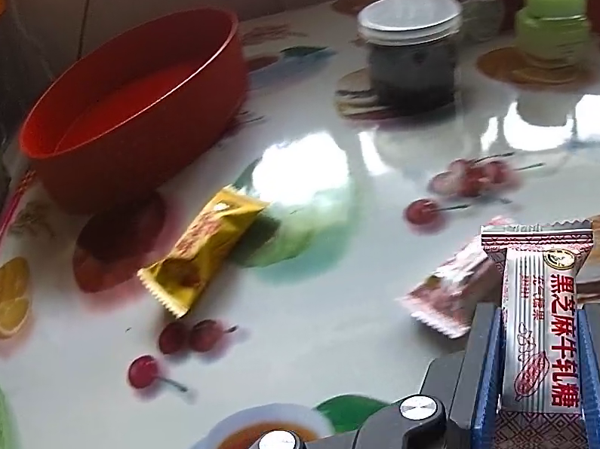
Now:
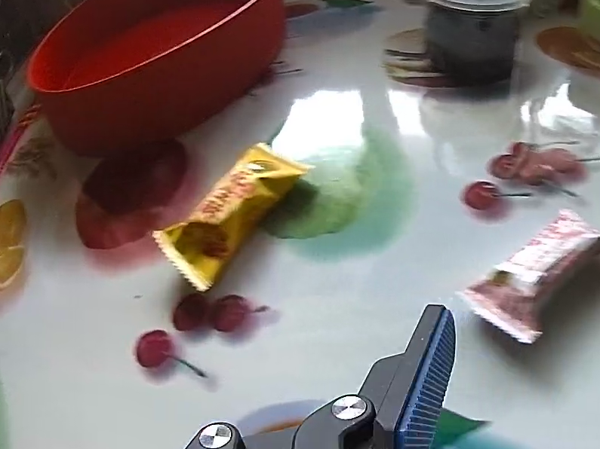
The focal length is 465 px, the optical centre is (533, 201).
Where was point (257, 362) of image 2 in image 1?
[230, 375]
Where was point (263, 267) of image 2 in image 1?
[232, 293]
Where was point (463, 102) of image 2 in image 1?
[411, 130]
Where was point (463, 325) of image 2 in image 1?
[402, 327]
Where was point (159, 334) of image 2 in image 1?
[147, 359]
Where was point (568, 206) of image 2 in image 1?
[502, 212]
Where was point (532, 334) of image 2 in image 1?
[462, 329]
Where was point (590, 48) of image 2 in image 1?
[529, 64]
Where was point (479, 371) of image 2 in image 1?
[420, 368]
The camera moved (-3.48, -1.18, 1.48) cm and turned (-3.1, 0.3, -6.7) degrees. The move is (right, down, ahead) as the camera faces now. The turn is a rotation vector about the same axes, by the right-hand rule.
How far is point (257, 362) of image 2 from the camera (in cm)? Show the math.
Same point in image 1: (230, 375)
Lens distortion: too large to triangulate
Depth by eye ≈ 15.4 cm
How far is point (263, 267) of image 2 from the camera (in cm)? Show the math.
Same point in image 1: (232, 293)
Lens distortion: too large to triangulate
Depth by eye ≈ 18.1 cm
